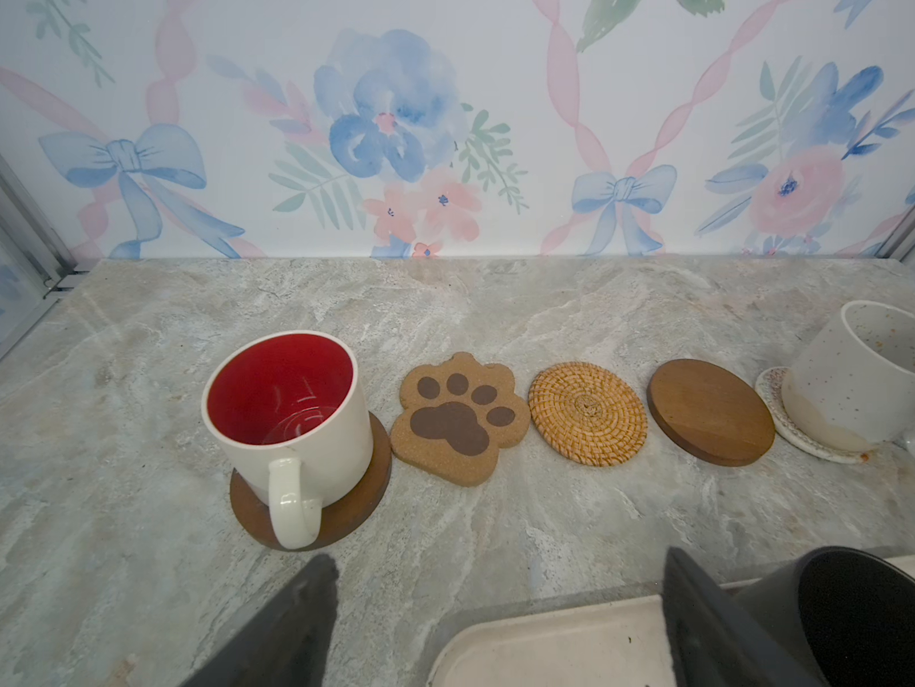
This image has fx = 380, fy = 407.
what's the forward distance to the paw-shaped coaster @ (465,418) from the fingertips along the tool axis
About 8.1 in along the axis.
what's the forward distance to the dark wooden disc @ (709,411) from the fingertips along the tool axis
About 8.9 in along the axis.
what's the forward distance to the cream woven round @ (587,409) from the fingertips along the tool axis
About 8.9 in along the axis.
what's the forward distance to the white mug @ (282,404) from the fingertips along the tool axis
About 6.6 in along the axis.
gripper has to go left to reach the white mug @ (282,404)? Reply YES or NO.
YES.
quick check: the paw-shaped coaster @ (465,418) left or right of the tool tip
Left, judging by the image.
Align with the cream woven round @ (587,409): left or right?
Going by the photo, right.
